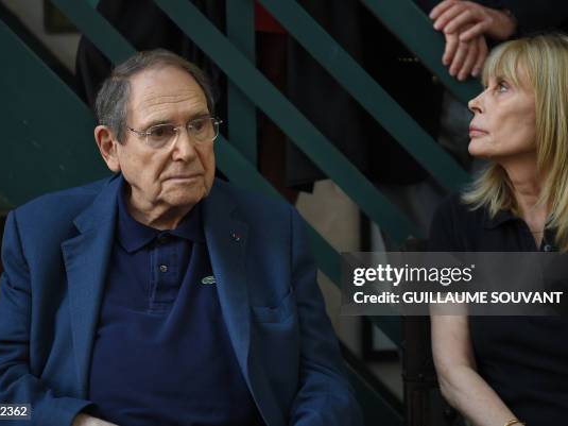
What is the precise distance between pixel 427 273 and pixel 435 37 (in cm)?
90

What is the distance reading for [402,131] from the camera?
5.83 metres

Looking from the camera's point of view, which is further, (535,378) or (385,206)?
(385,206)

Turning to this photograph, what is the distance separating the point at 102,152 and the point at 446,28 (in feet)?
4.45

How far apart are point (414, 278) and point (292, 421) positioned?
0.93 meters

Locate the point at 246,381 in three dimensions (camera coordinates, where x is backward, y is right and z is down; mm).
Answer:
(-4422, -85, 385)

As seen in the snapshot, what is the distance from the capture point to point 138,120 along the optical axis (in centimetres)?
456

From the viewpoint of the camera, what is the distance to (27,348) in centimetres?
449

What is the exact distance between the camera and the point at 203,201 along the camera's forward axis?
483cm

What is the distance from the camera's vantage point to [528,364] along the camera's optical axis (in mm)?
4926

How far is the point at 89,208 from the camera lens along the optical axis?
4.76m

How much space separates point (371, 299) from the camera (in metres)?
5.60

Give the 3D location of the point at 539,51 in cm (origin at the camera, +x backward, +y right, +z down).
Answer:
(-516, 68, -43)

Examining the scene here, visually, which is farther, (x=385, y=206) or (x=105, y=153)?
(x=385, y=206)

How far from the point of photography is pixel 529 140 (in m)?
5.16

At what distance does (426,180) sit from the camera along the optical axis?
6625mm

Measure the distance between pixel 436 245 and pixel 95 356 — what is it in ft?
3.89

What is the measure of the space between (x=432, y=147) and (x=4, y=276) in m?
1.73

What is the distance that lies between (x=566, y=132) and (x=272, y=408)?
4.04 ft

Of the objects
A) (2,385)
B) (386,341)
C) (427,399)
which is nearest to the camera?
(2,385)

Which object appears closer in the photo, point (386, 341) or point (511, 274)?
point (511, 274)

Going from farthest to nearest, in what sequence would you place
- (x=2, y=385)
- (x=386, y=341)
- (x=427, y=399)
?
(x=386, y=341)
(x=427, y=399)
(x=2, y=385)

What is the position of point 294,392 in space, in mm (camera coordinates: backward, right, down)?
(-4586, 25, 424)
